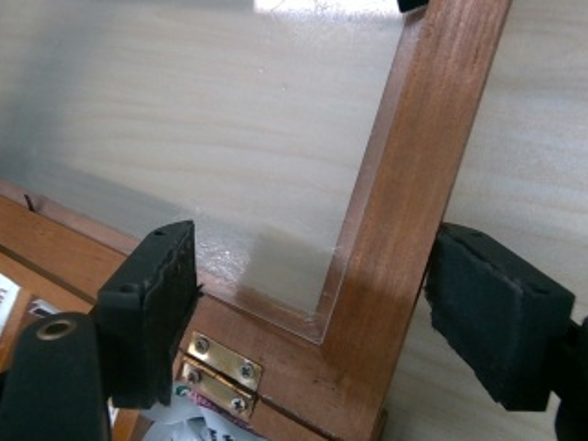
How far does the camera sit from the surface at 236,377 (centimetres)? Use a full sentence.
The distance from the camera to the surface at 236,377 is 11.1 cm.
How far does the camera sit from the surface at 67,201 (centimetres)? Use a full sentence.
The distance from the camera to the surface at 67,201 is 22.0 cm.
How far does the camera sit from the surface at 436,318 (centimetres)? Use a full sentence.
The distance from the camera to the surface at 436,318 is 9.1 cm.
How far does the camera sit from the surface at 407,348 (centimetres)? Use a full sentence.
The distance from the camera to the surface at 407,348 is 14.5 cm.
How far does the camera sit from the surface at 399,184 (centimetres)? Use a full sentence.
The distance from the camera to the surface at 399,184 is 9.0 cm.
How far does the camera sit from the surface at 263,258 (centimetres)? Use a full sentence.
The distance from the camera to the surface at 263,258 is 17.1 cm.
